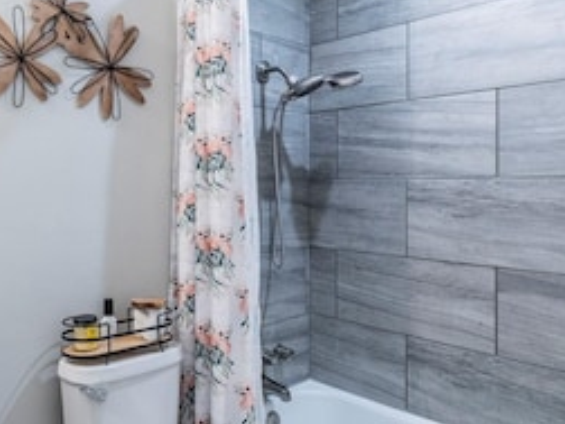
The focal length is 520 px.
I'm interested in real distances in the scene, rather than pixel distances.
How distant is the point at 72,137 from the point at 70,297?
0.53 m

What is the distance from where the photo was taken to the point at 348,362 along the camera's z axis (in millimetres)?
2459

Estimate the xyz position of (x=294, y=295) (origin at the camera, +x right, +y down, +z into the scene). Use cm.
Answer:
(1, 38, 248)

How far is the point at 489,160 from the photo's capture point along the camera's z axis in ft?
6.89

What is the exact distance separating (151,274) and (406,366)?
1123mm

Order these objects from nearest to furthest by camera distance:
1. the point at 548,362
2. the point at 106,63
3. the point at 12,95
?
the point at 12,95 → the point at 106,63 → the point at 548,362

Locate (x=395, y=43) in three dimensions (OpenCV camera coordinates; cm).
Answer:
(41, -69, 229)

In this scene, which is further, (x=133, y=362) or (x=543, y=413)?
(x=543, y=413)

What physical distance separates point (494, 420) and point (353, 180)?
104 cm

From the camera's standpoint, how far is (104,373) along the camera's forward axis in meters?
1.46

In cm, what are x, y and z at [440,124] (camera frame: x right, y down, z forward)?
(55, -34, 219)

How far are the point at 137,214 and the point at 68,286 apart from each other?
0.37 m

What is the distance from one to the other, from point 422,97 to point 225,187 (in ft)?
3.14

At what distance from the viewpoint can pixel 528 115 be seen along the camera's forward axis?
6.66 ft

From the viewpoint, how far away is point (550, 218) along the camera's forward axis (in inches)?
78.7

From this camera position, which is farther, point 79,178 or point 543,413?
point 543,413

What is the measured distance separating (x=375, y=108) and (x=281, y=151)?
43cm

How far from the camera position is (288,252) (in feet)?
8.02

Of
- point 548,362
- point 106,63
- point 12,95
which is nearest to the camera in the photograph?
point 12,95

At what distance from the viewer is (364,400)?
240 centimetres

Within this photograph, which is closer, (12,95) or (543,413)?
(12,95)

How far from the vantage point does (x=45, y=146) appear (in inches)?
59.9

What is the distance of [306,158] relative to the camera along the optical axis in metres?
2.53
